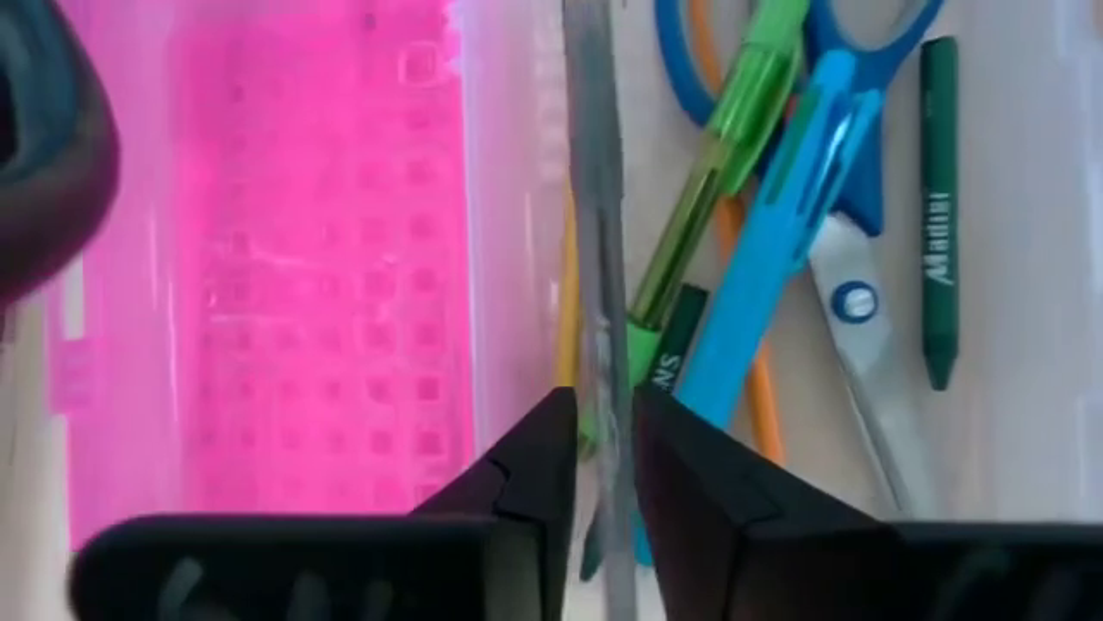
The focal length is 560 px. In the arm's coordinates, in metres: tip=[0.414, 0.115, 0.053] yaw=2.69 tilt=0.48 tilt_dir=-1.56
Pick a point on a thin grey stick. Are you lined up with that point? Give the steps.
Thin grey stick: pixel (595, 259)
Spot straight below the gripper: (633, 396)
Gap right in the picture ≈ -0.009 m
Gap up in the picture ≈ 0.038 m
Picture right, in the arm's axes = (cos(yaw), sin(yaw)) = (cos(2.69), sin(2.69)) = (-0.900, 0.436)
Picture up, in the arm's axes = (-sin(yaw), cos(yaw)) = (-0.436, -0.900)
Move = gap right · picture right + gap up · picture up = -0.009 · (-0.900, 0.436) + 0.038 · (-0.436, -0.900) = (-0.008, -0.038) m
New position = tip + move = (0.414, 0.115) + (-0.008, -0.038) = (0.406, 0.077) m
Length of the move = √((-0.008)² + (-0.038)²) = 0.039 m
Lined up (within 0.02 m)? 0.039 ≥ 0.02, so no
